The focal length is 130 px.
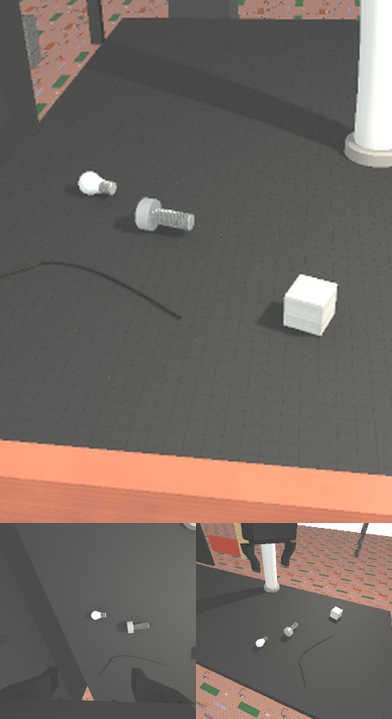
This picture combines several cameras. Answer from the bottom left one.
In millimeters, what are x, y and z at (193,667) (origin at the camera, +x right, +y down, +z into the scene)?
(315, 154, 413)

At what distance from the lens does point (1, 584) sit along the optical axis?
0.609 m

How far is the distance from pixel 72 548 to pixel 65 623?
26.0 cm

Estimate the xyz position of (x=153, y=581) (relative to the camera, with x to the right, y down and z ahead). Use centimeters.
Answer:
(17.3, -12.3, 39.3)

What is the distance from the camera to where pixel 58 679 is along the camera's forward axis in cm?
72.7

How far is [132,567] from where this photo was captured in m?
0.399

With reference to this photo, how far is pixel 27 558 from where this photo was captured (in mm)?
877

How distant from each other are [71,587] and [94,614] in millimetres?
130

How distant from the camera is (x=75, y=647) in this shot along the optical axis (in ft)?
1.602

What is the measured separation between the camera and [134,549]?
38.8 cm

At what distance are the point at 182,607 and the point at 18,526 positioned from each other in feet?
2.022

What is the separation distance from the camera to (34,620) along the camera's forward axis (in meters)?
0.720

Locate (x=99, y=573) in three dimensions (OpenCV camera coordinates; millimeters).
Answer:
(6, -157, 422)

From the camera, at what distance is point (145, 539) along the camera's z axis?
0.378 metres

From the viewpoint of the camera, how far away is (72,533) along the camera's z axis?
41.8 cm

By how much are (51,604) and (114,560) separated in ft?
0.888

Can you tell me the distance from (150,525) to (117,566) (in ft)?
0.467
